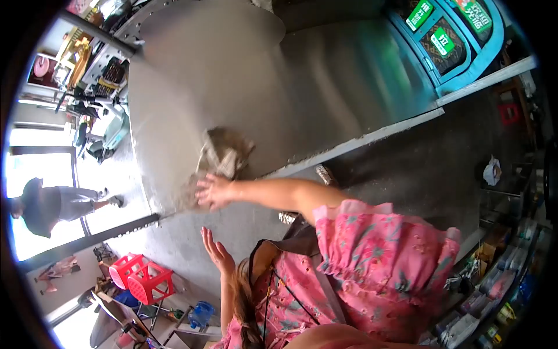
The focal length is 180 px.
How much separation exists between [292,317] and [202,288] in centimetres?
184.3

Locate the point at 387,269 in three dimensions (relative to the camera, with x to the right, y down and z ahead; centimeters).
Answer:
(9.0, 8.0, 12.3)

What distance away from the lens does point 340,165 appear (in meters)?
1.263

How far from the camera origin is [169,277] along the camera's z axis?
53.67 inches

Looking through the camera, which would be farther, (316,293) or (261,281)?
(261,281)

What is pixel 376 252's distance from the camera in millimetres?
137

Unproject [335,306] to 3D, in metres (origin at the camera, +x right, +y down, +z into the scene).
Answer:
(0.053, 0.133, 0.147)

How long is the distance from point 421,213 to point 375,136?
3.738 feet

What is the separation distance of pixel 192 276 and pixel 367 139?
6.053 feet

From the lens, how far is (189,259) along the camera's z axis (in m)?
1.397

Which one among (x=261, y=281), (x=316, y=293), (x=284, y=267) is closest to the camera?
(x=316, y=293)

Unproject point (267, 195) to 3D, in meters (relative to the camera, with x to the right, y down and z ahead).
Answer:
(-0.036, 0.038, 0.394)

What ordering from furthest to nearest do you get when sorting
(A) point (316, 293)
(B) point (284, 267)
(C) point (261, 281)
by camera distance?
(C) point (261, 281), (B) point (284, 267), (A) point (316, 293)

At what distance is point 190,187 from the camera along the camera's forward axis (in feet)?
1.745

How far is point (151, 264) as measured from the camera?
4.656ft

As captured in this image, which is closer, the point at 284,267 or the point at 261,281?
the point at 284,267

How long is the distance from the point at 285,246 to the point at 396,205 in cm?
135.4

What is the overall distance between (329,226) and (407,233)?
0.291 ft

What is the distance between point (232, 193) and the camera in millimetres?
447

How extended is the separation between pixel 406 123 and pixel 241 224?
4.129 ft

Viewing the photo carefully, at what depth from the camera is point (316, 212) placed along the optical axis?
8.96 inches

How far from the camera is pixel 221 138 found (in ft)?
1.646
